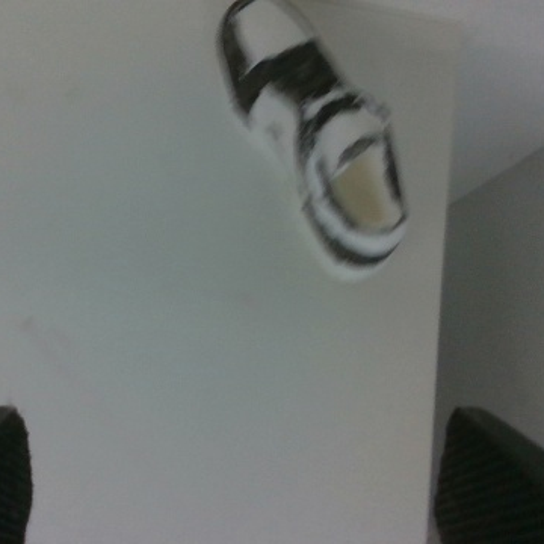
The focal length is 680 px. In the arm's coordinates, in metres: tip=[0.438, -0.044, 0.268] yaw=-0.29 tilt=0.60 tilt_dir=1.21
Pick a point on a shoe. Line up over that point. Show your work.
Shoe: pixel (313, 135)
Going straight down, the gripper lands at: (187, 446)
Error right in the picture ≈ 0.059 m
Error up in the picture ≈ 0.153 m
Picture right, in the arm's axes = (cos(yaw), sin(yaw)) = (cos(-0.29), sin(-0.29)) = (0.958, -0.286)
Picture up, in the arm's axes = (-sin(yaw), cos(yaw)) = (0.286, 0.958)
Move = error right × picture right + error up × picture up = 0.059 × (0.958, -0.286) + 0.153 × (0.286, 0.958) = (0.100, 0.130) m
Goal = tip + move = (0.438, -0.044) + (0.100, 0.130) = (0.538, 0.086) m
Length of the move = √(0.100² + 0.130²) = 0.164 m
Lined up already (within 0.02 m)? 0.164 ≥ 0.02, so no
